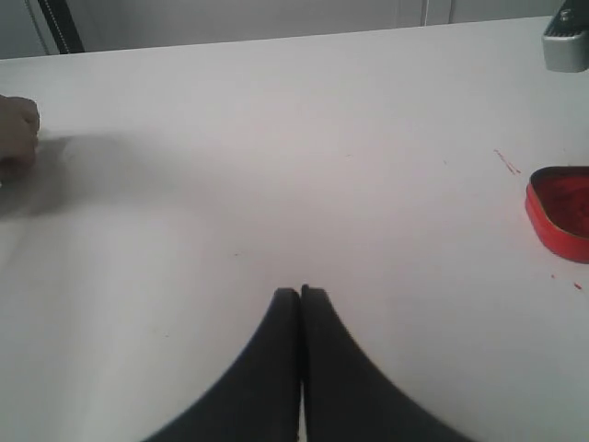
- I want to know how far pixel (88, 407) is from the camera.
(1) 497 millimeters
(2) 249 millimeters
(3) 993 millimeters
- 2
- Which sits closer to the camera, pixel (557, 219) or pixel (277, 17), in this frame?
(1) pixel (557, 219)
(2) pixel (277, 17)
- 1
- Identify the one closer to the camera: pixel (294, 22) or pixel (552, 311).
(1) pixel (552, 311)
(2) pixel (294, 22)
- 1
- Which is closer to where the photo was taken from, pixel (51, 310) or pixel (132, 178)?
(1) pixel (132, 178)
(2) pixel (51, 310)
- 2
